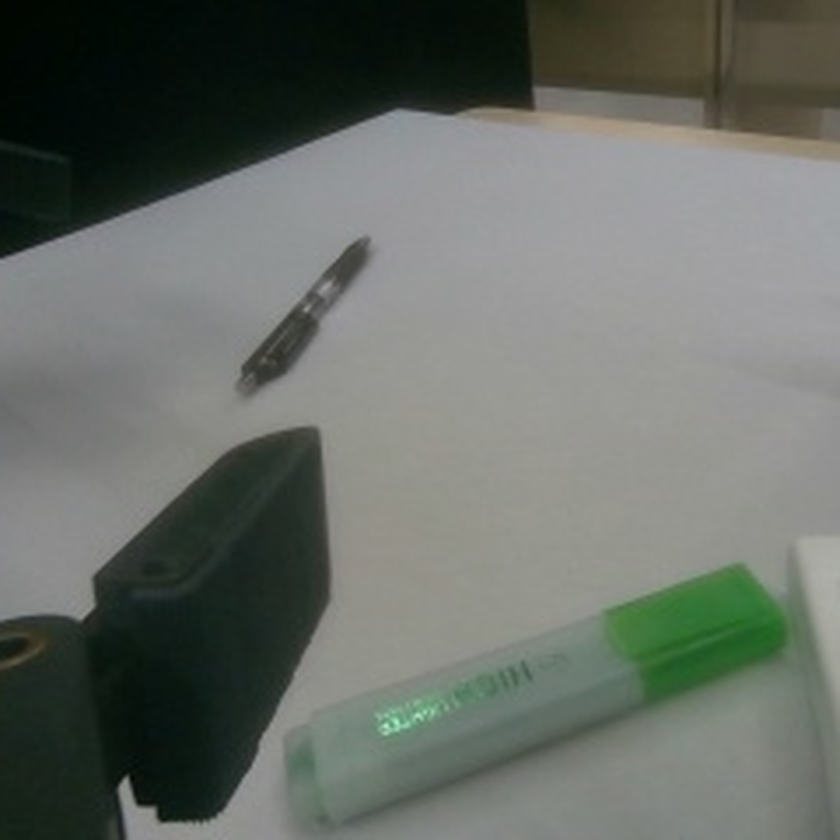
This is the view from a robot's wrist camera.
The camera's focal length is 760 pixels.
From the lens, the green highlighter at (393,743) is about 166 mm away.
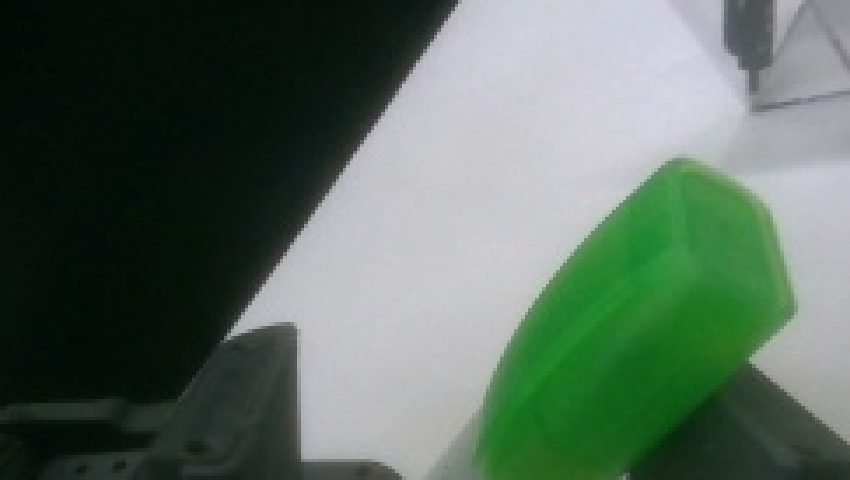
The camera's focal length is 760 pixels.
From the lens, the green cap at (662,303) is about 71 mm away.
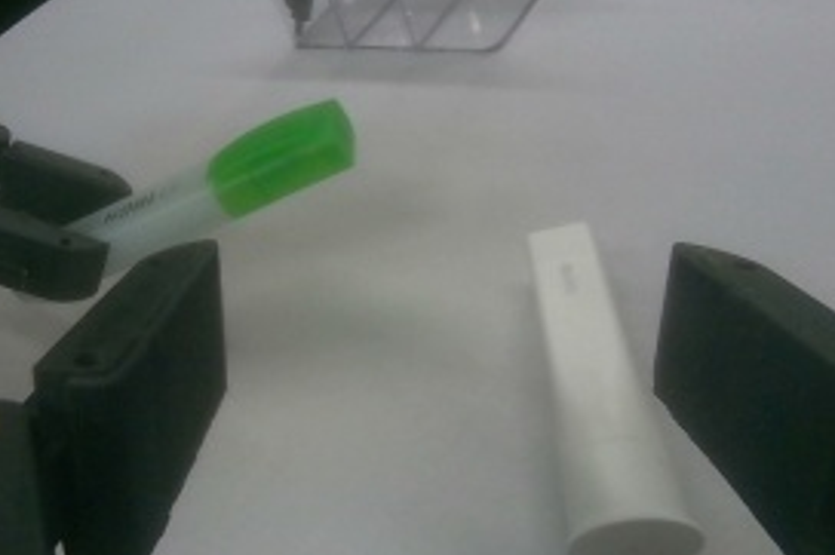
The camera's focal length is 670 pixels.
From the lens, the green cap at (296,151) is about 185 mm away.
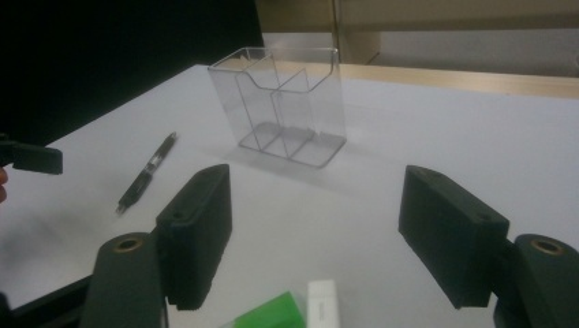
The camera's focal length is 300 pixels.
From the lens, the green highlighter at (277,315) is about 184 mm away.
